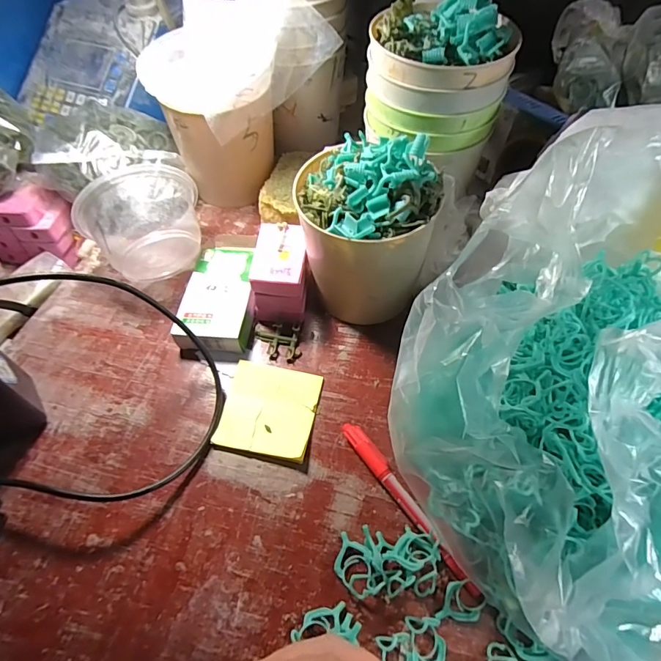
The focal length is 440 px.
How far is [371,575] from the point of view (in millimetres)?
285

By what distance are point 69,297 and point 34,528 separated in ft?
0.705

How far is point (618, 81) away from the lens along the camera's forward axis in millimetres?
431

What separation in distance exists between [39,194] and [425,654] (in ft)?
1.702

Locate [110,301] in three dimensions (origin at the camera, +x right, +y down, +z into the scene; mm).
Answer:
(-215, -28, 426)

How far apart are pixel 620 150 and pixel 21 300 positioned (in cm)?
50.9

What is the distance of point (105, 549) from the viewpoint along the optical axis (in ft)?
0.998

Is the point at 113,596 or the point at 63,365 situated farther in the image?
the point at 63,365

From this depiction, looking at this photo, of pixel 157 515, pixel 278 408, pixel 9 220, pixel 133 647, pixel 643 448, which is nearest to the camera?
pixel 643 448

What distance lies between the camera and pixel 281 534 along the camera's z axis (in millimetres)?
308

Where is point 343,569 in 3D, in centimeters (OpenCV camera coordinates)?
(0.9, 16.0, 29.2)

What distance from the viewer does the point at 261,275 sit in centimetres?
37.1

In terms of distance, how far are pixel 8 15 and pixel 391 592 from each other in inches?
27.30

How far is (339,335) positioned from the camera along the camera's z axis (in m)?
0.402

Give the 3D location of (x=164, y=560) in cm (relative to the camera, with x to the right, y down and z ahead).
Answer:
(-11.4, 15.8, 29.9)

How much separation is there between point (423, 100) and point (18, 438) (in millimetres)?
410

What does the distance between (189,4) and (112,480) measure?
17.60 inches

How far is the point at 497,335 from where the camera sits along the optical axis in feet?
0.755

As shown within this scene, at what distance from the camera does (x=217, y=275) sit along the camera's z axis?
409 millimetres

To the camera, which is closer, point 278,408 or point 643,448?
point 643,448

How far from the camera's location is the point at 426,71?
1.032 ft

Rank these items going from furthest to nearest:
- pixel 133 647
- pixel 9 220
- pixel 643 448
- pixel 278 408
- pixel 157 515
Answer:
pixel 9 220, pixel 278 408, pixel 157 515, pixel 133 647, pixel 643 448

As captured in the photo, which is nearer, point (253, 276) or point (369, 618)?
point (369, 618)
